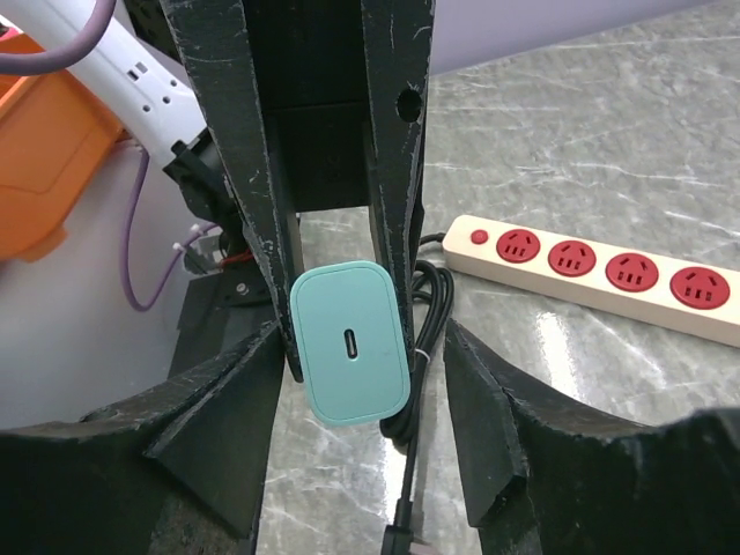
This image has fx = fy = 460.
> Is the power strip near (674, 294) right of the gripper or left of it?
right
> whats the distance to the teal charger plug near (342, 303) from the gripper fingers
3.4 centimetres
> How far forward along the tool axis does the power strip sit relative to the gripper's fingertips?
11.9 centimetres
